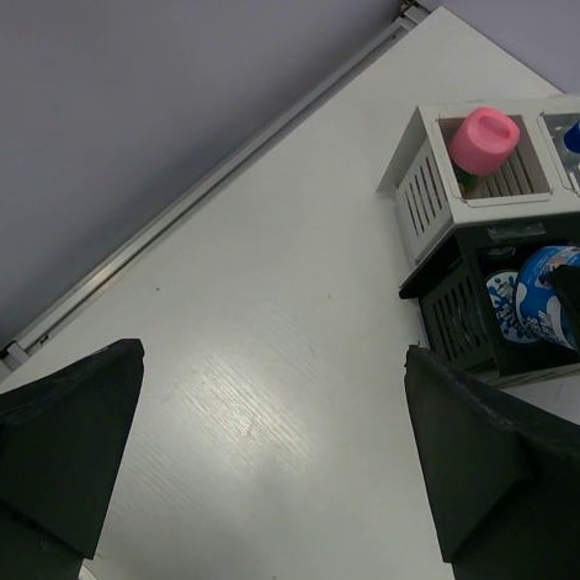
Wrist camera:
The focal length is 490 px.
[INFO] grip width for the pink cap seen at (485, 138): 0.04 m
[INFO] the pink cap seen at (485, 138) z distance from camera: 0.35 m
